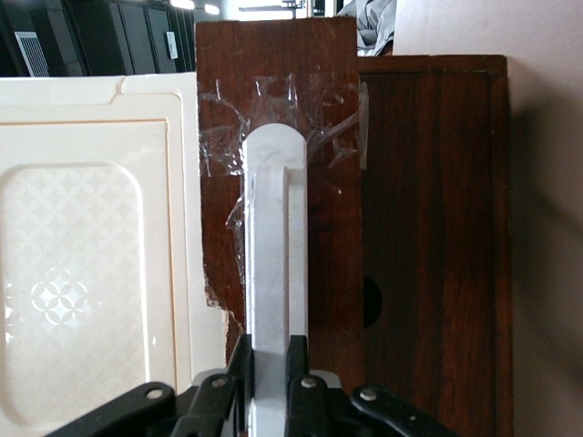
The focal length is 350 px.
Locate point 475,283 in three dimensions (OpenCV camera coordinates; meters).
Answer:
(0.133, 0.044, 0.257)

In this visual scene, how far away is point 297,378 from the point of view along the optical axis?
0.390 ft

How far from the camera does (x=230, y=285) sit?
180 millimetres

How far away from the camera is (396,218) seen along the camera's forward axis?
0.26 m

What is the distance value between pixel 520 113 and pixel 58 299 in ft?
1.20

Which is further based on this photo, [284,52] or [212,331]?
[212,331]

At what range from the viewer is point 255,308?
0.14m

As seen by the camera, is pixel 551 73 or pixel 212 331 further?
pixel 212 331

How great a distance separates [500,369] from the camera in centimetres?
26.0

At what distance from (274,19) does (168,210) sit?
15.7 centimetres

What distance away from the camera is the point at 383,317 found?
259 mm

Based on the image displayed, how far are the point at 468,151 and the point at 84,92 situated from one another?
0.941 ft

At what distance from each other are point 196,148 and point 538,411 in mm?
299

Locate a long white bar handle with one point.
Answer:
(271,264)

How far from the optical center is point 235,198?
175 mm

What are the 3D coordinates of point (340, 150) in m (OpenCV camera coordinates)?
(0.023, -0.036, 0.173)

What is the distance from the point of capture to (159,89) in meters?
0.26

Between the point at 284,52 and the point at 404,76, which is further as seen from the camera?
the point at 404,76
